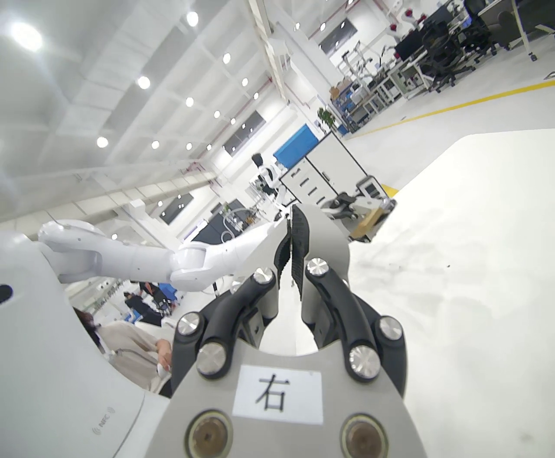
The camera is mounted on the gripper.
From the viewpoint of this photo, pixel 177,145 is 219.9 in away.
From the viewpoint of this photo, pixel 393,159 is 116.0 in away.
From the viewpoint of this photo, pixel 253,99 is 241.9 in away.
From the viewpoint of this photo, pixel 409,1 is 177.4 in away.
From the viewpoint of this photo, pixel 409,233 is 15.8 in away.
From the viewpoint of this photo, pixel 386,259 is 15.6 in away.
